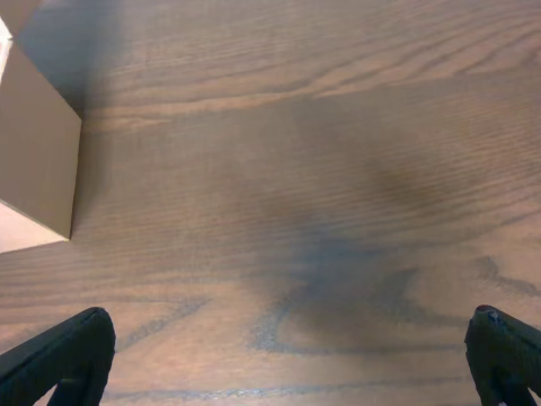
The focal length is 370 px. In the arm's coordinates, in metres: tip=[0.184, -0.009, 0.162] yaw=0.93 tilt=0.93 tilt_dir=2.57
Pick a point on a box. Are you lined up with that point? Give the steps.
Box: pixel (5, 124)
Spot straight below the gripper: (309, 374)
Gap right in the image ≈ -0.208 m
Gap up in the image ≈ 0.153 m
Image right, in the arm's axes = (cos(yaw), sin(yaw)) = (cos(0.93), sin(0.93)) = (0.598, 0.802)
Image up, in the arm's axes = (-sin(yaw), cos(yaw)) = (-0.802, 0.598)
Move = gap right · image right + gap up · image up = -0.208 · (0.598, 0.802) + 0.153 · (-0.802, 0.598) = (-0.247, -0.075) m
Target = tip + move = (0.184, -0.009) + (-0.247, -0.075) = (-0.063, -0.084) m
Distance to move = √((-0.247)² + (-0.075)²) = 0.258 m
Lined up (within 0.02 m)? 0.258 ≥ 0.02, so no
